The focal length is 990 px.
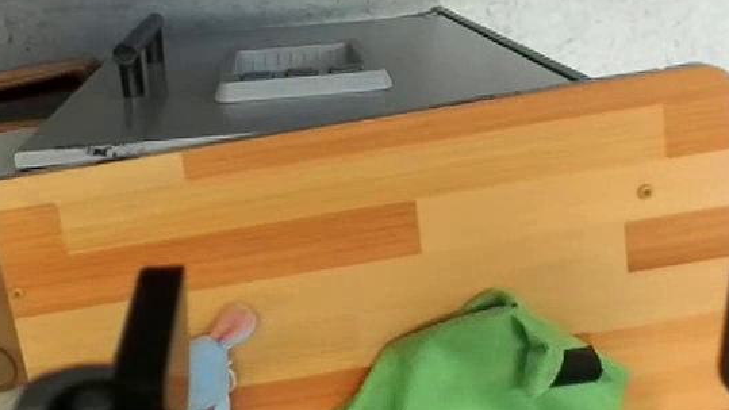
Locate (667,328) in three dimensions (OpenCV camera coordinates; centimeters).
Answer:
(16.8, 6.9, 56.7)

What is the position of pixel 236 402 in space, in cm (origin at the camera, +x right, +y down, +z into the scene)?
(-7.5, 11.5, 57.6)

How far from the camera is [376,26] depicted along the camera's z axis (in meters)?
0.956

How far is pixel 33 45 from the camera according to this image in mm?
1065

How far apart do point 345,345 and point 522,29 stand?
23.40 inches

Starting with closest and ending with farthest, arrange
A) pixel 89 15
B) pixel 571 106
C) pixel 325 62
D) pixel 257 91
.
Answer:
1. pixel 571 106
2. pixel 257 91
3. pixel 325 62
4. pixel 89 15

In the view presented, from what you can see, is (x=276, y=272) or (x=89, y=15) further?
(x=89, y=15)

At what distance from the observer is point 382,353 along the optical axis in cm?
57.2

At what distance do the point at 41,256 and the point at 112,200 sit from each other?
0.052 m

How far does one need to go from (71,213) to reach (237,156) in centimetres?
9.8

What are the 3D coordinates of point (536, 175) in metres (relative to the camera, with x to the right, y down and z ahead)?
(0.092, -0.016, 0.541)

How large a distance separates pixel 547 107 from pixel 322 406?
0.214 meters

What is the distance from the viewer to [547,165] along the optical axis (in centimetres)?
54.0

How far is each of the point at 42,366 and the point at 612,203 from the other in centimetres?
32.5

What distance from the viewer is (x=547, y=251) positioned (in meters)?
0.555

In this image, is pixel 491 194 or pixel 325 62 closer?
pixel 491 194

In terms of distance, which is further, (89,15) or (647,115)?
(89,15)

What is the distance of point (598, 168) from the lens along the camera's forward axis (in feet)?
1.772

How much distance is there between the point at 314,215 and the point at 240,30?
1.871 feet

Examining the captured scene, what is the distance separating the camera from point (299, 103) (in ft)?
2.002

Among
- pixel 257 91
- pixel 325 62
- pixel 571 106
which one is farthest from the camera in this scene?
pixel 325 62

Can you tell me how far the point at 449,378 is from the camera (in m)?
0.566

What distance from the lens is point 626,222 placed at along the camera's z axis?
1.798 ft
